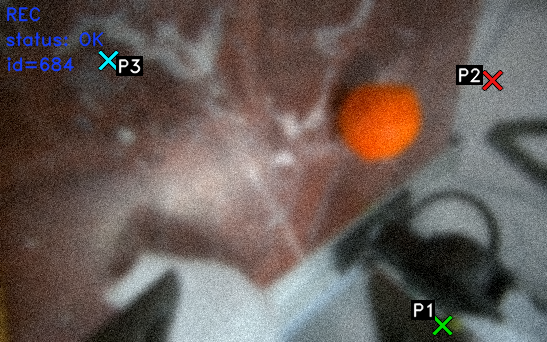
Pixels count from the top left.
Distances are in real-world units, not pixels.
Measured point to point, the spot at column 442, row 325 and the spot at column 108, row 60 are 19 cm apart.
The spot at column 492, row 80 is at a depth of 38 cm.
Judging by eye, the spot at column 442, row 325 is 6 cm from the camera.
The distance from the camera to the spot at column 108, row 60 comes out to 11 cm.
